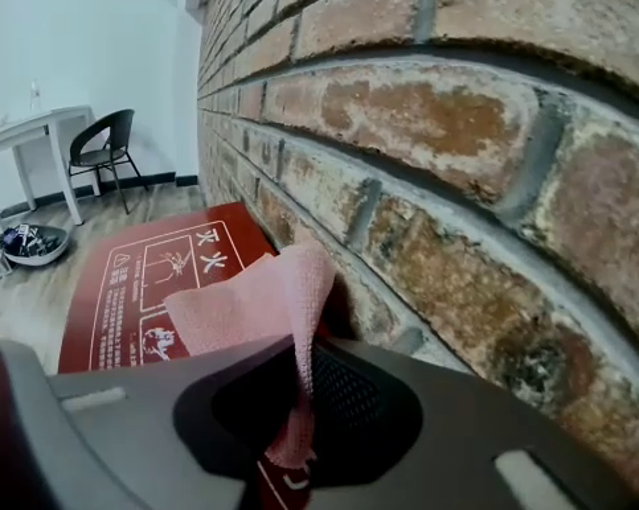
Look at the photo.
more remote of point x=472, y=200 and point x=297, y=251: point x=297, y=251
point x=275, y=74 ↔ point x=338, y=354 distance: 23.9 centimetres
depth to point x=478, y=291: 6.9 centimetres
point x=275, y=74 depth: 15.1 centimetres
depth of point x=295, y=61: 12.3 centimetres
